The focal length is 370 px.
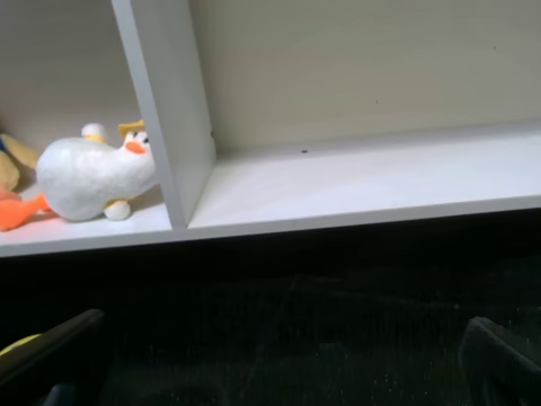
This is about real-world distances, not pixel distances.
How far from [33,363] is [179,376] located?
0.815ft

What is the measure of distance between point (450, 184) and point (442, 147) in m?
0.095

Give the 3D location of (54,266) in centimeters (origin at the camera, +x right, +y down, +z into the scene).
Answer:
(-26.6, 7.9, 46.5)

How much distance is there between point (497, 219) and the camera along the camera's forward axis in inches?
14.32

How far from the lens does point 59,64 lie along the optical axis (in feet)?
1.390

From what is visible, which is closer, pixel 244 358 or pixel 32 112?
pixel 244 358

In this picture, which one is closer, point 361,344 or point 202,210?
point 361,344

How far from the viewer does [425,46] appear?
0.418m

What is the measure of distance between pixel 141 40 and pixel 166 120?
2.34 inches

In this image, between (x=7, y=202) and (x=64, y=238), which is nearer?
(x=64, y=238)

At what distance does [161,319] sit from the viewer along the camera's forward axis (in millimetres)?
349

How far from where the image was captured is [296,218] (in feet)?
1.012

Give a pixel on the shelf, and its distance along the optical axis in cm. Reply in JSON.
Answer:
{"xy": [401, 169], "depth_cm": 36.9}

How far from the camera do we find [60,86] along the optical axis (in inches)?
17.06

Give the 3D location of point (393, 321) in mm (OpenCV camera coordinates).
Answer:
(105, 101, 306)

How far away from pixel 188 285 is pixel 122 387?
116mm

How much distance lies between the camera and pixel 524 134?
0.414 m

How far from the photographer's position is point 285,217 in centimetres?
31.0
